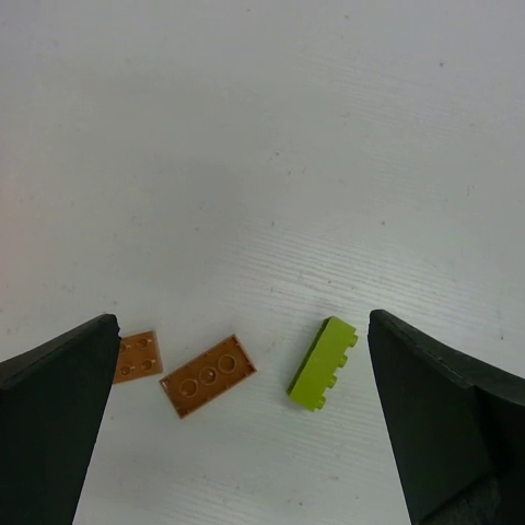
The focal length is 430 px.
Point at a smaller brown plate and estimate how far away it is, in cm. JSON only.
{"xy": [138, 356], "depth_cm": 31.4}
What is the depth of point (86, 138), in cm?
35.6
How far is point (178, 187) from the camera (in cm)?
34.8
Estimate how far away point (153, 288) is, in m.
0.33
